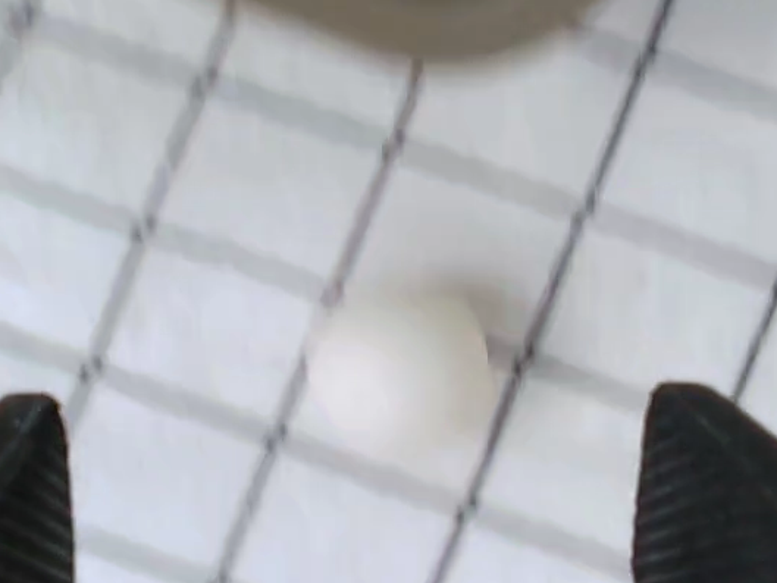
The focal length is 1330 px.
the ball at x=403, y=386 depth: 31.5cm
the ball at x=403, y=386 physical width: 4.2cm
